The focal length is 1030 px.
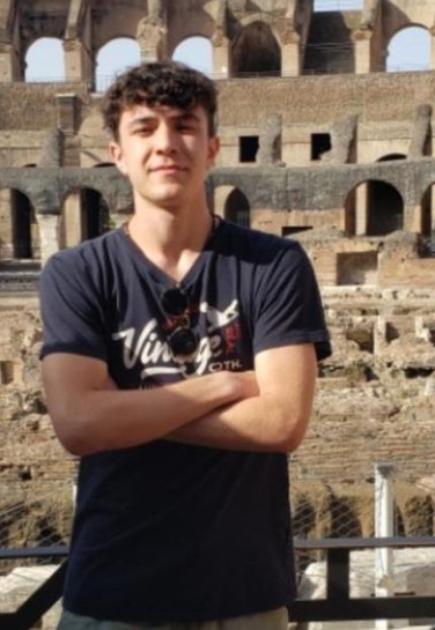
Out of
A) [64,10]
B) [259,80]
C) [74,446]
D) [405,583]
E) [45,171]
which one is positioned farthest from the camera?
[64,10]

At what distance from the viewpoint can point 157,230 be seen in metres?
2.25

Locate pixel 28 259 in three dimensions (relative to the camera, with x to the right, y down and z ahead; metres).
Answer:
(-6.65, -1.95, 36.14)

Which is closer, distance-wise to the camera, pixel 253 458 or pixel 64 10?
pixel 253 458

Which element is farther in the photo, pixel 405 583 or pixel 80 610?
pixel 405 583

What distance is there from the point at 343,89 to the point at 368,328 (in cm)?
1902

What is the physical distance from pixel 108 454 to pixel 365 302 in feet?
70.2

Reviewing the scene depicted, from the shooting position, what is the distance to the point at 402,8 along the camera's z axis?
43.4 meters

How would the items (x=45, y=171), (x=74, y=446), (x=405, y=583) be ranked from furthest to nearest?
(x=45, y=171) > (x=405, y=583) > (x=74, y=446)

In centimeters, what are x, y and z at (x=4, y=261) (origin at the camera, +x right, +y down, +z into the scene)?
(-712, -177, 3422)

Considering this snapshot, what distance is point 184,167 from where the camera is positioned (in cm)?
223

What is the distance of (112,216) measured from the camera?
31.6 m

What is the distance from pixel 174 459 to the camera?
2127 mm

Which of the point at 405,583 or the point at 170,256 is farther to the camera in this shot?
the point at 405,583

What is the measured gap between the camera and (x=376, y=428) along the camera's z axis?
9.36 metres

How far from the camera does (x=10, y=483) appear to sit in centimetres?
860

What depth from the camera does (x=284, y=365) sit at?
7.03 feet

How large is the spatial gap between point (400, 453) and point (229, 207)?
987 inches

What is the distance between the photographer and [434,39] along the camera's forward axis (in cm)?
4025

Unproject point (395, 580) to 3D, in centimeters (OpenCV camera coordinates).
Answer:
(105, 157, 612)

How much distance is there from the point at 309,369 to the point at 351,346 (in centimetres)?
1565

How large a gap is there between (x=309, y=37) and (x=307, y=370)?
43599 millimetres

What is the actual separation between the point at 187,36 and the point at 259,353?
148 ft
